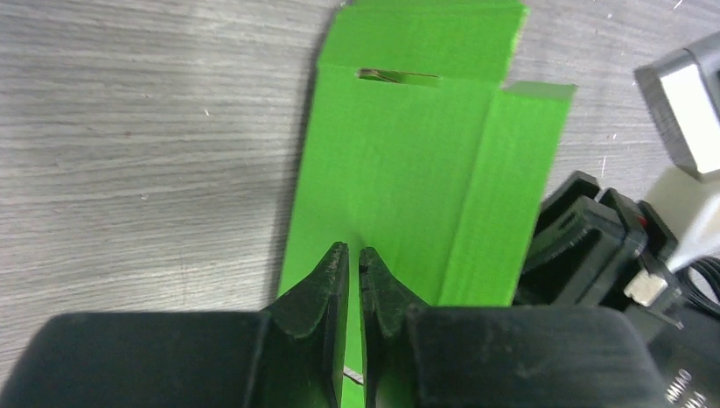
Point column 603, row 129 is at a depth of two hundred ninety millimetres.
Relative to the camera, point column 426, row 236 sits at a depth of one hundred thirty-one millimetres.
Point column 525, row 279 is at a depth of one hundred thirty-two millimetres.
